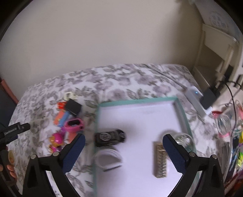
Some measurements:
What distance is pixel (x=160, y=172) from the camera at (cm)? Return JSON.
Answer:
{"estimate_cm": 14.6}
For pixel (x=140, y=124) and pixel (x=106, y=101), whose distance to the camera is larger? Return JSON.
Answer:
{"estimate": "pixel (x=106, y=101)"}
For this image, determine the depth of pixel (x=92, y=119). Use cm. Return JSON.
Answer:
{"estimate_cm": 25.9}
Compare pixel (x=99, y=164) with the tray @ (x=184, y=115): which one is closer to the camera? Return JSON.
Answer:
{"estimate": "pixel (x=99, y=164)"}
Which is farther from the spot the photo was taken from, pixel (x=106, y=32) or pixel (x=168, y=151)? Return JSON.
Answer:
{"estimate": "pixel (x=106, y=32)"}
